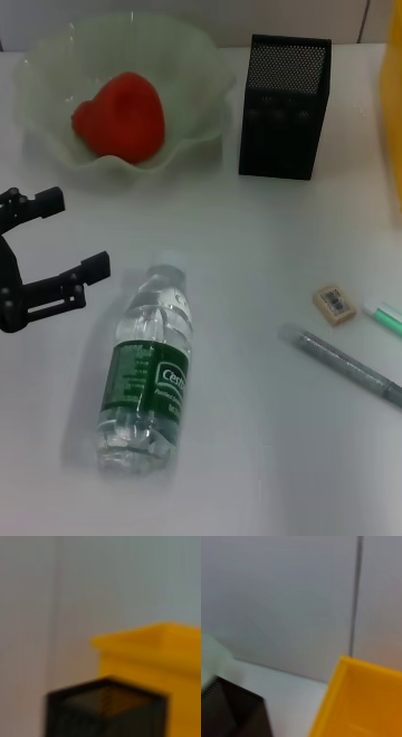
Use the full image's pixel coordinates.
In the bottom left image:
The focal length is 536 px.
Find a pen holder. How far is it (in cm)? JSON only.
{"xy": [104, 729], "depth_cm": 38.5}
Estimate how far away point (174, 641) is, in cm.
66.8
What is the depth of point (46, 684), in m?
0.60
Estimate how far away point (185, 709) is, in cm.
51.4
